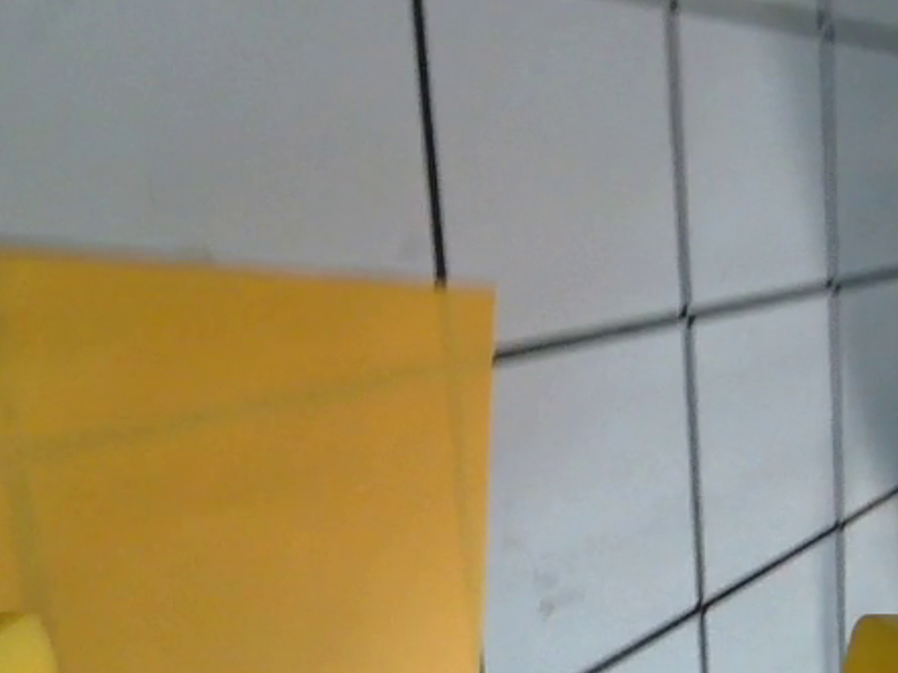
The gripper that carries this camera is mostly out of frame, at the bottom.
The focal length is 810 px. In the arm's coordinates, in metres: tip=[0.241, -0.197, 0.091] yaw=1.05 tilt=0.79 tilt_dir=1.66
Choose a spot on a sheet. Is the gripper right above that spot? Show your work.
Sheet: at (191, 537)
Going straight down, the gripper lands at: (170, 518)
Offset right in the picture ~ 0.004 m
Offset up in the picture ~ -0.005 m
Picture right, in the arm's axes = (cos(yaw), sin(yaw)) = (cos(1.05), sin(1.05)) = (0.498, 0.867)
Picture up, in the arm's axes = (-sin(yaw), cos(yaw)) = (-0.867, 0.498)
Move = offset right * picture right + offset up * picture up = 0.004 * (0.498, 0.867) + (-0.005) * (-0.867, 0.498) = (0.006, 0.001) m
New position = tip + move = (0.241, -0.197) + (0.006, 0.001) = (0.247, -0.196) m
Length of the move = sqrt(0.006**2 + 0.001**2) = 0.006 m
Lined up (within 0.02 m)? 0.006 < 0.02, so yes
